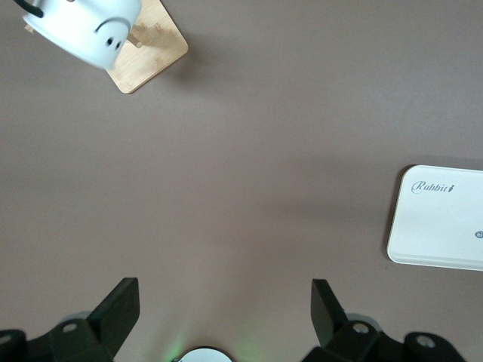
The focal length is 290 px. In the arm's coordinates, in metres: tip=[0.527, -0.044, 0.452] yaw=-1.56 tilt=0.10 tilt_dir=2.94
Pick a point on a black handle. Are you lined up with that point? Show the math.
Black handle: at (35, 13)
Spot straight below the gripper: (243, 172)
Offset right in the image ≈ -0.189 m
Offset up in the image ≈ 0.203 m
Image right, in the arm's axes = (cos(yaw), sin(yaw)) = (cos(-1.56), sin(-1.56)) = (0.011, -1.000)
Image up, in the arm's axes = (-sin(yaw), cos(yaw)) = (1.000, 0.011)
Move = offset right * image right + offset up * image up = -0.189 * (0.011, -1.000) + 0.203 * (1.000, 0.011) = (0.201, 0.191) m
Target = tip + move = (0.527, -0.044) + (0.201, 0.191) = (0.728, 0.147) m
Distance to move = sqrt(0.201^2 + 0.191^2) = 0.277 m
Lined up (within 0.02 m)? 0.277 >= 0.02, so no
